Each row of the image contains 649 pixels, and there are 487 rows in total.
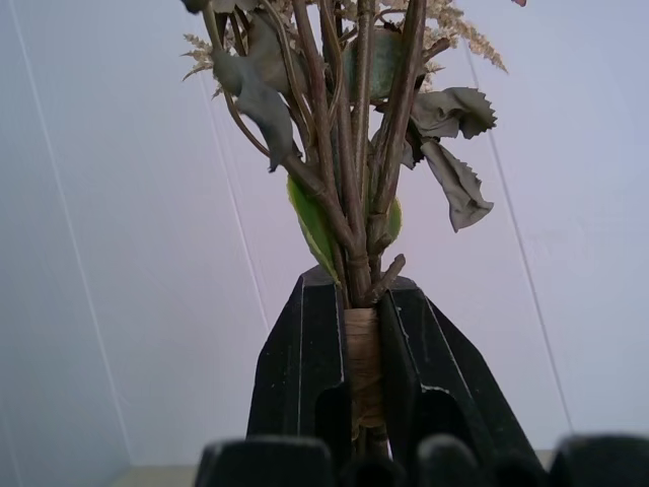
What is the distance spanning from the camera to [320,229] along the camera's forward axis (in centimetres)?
8.9

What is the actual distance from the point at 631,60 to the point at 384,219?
579 mm

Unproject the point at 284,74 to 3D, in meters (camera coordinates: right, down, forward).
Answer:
(-0.008, -0.038, 0.089)

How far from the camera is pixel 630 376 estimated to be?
502 mm

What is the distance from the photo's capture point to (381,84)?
0.098m

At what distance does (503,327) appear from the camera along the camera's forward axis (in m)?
0.550

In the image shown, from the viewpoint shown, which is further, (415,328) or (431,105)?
(431,105)

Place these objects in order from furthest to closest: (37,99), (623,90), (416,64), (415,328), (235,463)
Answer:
(37,99) > (623,90) > (416,64) > (415,328) > (235,463)

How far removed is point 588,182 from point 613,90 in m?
0.114

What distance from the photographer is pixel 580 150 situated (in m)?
0.509

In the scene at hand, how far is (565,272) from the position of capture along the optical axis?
0.522m

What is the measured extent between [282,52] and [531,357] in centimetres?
57.4

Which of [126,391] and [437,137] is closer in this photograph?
[437,137]

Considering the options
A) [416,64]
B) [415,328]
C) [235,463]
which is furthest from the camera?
[416,64]

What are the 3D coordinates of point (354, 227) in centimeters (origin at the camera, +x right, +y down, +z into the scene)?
(0.8, -0.3, 8.8)

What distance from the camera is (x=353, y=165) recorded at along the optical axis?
89mm

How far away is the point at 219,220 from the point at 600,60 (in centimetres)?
58.8

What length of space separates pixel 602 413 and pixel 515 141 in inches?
14.64

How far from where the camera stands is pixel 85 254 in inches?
31.48

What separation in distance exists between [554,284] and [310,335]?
55.3cm

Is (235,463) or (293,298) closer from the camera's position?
(235,463)

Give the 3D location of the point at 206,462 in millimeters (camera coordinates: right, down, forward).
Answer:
(-13, 26, 47)

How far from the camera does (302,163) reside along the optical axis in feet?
0.284
